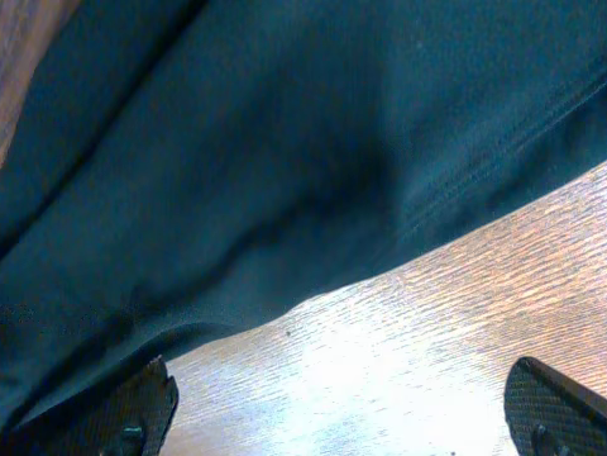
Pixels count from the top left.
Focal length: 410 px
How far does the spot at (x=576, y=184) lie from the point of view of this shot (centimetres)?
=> 11.4 centimetres from the camera.
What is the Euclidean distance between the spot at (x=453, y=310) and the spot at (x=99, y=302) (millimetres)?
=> My estimate is 187 millimetres.
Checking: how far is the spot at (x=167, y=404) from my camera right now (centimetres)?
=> Maybe 9.7 centimetres.
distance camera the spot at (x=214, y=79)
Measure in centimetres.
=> Close to 13.6 centimetres.
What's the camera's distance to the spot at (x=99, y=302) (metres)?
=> The depth is 0.234 metres.
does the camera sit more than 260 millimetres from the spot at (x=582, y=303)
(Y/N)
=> N.
